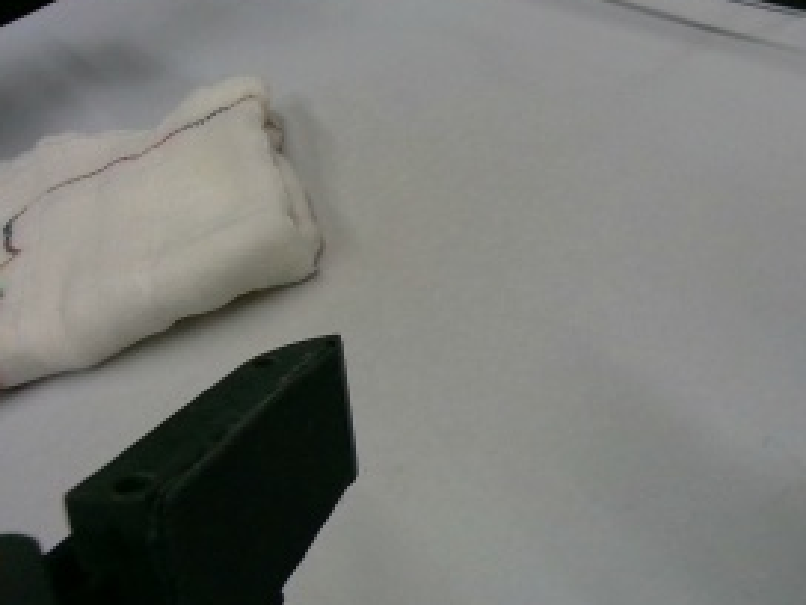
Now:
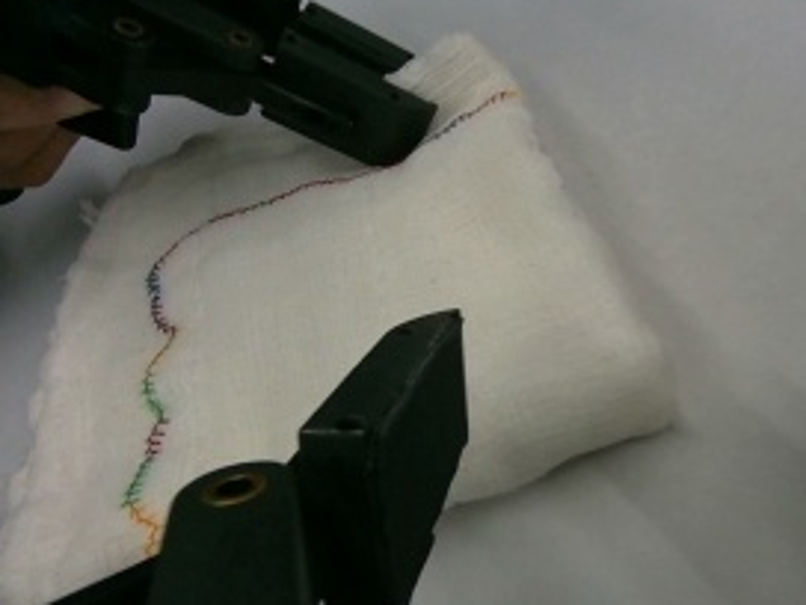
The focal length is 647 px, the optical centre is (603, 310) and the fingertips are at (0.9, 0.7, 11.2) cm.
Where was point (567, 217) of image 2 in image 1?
[264, 163]
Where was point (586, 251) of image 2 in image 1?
[272, 181]
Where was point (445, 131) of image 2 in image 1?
[208, 119]
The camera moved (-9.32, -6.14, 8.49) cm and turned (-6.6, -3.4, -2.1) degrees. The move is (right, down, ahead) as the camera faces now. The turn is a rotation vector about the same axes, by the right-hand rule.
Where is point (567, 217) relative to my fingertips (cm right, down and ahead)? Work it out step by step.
Same point in image 1: (264, 163)
Lens distortion: small
Without the rotation = (264, 163) rotated by (6.6, 3.4, 2.1) degrees = (308, 76)
Disparity in x = 308 - 567 = -259 px
Pixels from centre = 308 - 603 = -295 px
Depth = (focal length * move right - pixels from centre * move ahead) / disparity = (647 * (-9.32) - (-295) * 8.49) / (-259) = (-6030.04 - (-2504.55)) / (-259) = -3525.49 / (-259) = 13.6 cm
Right of the camera = (x - centre x) * depth / focal length = (567 - 603) * 13.6 / 647 = -0.8 cm
Down from the camera = (y - centre y) * depth / focal length = (217 - 310) * 13.6 / 647 = -2.0 cm
Offset = (right, down, depth) - fingertips = (-0.8, -2.0, 13.6) - (0.9, 0.7, 11.2) = (-1.7, -2.7, 2.4) cm
Between the fingers? no
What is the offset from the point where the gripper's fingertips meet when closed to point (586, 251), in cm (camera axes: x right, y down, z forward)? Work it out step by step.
Same point in image 1: (272, 181)
Lens distortion: small
Without the rotation = (272, 181) rotated by (6.6, 3.4, 2.1) degrees = (316, 95)
Disparity in x = 316 - 586 = -270 px
Pixels from centre = 316 - 603 = -287 px
Depth = (focal length * move right - pixels from centre * move ahead) / disparity = (647 * (-9.32) - (-287) * 8.49) / (-270) = (-6030.04 - (-2436.63)) / (-270) = -3593.41 / (-270) = 13.3 cm
Right of the camera = (x - centre x) * depth / focal length = (586 - 603) * 13.3 / 647 = -0.3 cm
Down from the camera = (y - centre y) * depth / focal length = (251 - 310) * 13.3 / 647 = -1.2 cm
Offset = (right, down, depth) - fingertips = (-0.3, -1.2, 13.3) - (0.9, 0.7, 11.2) = (-1.2, -1.9, 2.1) cm
Between the fingers? no
